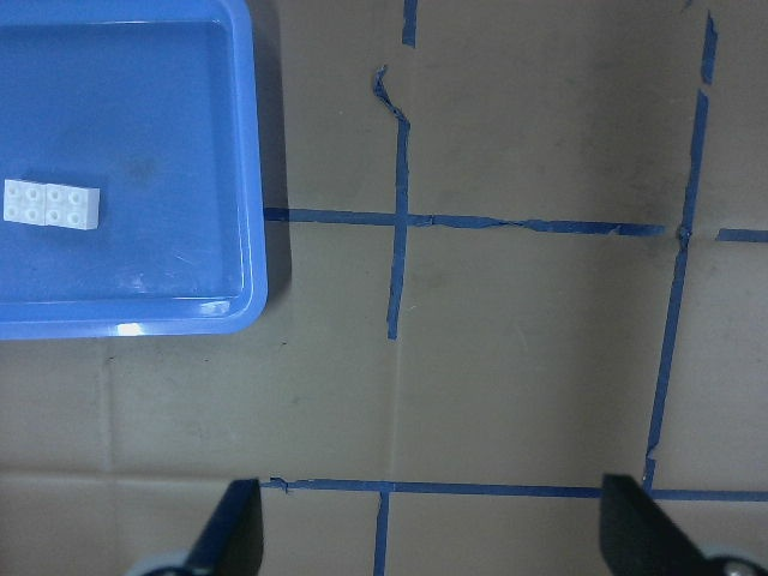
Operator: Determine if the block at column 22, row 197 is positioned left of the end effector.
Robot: Yes
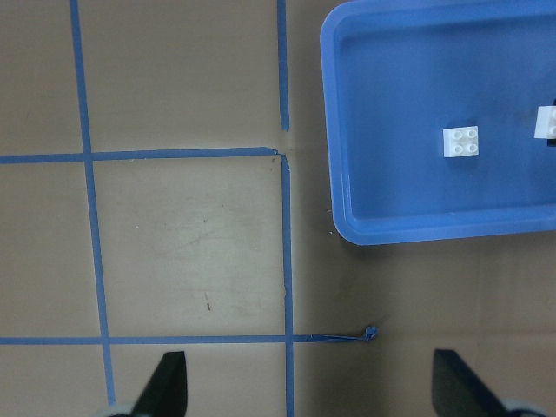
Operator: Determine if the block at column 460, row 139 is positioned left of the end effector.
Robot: No
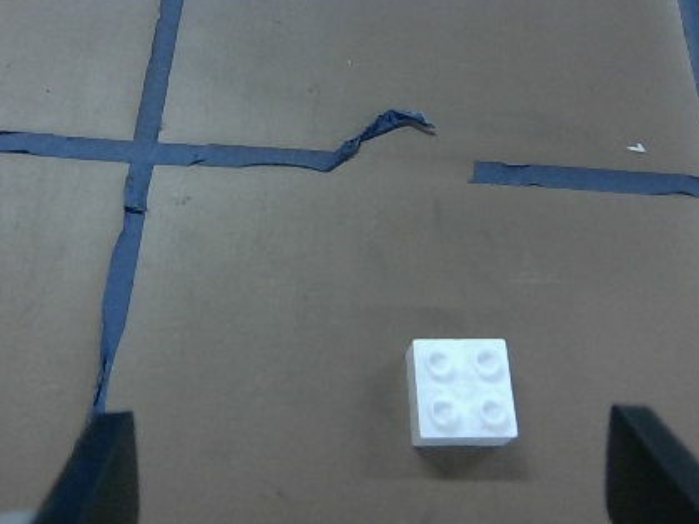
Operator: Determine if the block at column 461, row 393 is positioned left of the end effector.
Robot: No
